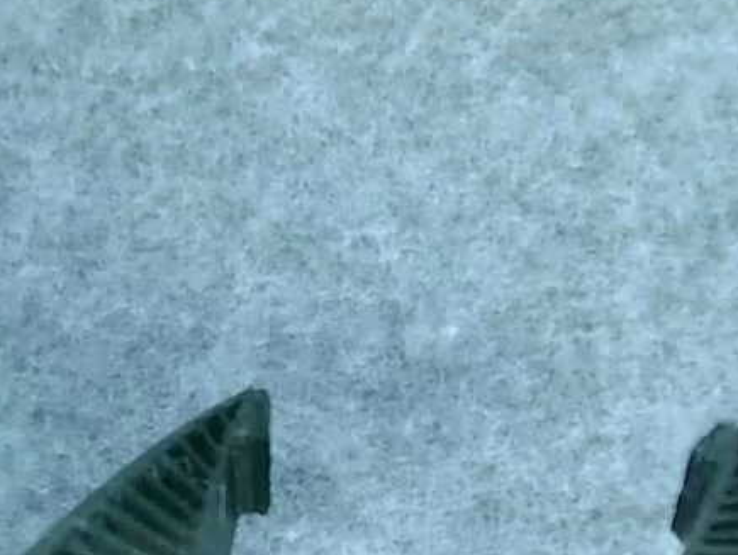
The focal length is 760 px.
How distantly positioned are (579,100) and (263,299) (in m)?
0.08

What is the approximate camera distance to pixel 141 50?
162 mm

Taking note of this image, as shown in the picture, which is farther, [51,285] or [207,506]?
[51,285]

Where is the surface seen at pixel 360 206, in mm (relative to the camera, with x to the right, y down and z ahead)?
(-2, -15, 156)

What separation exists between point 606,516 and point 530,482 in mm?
16

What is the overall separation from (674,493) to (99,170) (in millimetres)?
132

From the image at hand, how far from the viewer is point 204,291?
154mm

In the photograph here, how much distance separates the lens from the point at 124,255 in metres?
0.15

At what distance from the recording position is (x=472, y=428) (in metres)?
0.15

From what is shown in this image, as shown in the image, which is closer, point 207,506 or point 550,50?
point 207,506

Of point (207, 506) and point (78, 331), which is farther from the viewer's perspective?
point (78, 331)

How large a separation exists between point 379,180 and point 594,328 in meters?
0.05

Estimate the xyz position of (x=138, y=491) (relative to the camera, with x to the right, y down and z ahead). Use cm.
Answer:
(-2.9, 2.7, 9.7)

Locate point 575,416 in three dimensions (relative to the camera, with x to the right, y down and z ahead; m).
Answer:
(0.040, 0.027, 0.153)

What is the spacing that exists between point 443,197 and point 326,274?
29mm

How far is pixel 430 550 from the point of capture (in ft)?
0.49

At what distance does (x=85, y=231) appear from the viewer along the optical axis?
0.16 m

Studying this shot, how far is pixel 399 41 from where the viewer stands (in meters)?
0.16

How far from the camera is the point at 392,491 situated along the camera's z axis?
0.492ft

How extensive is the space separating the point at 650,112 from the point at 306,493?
0.10 meters

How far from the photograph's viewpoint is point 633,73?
162 mm
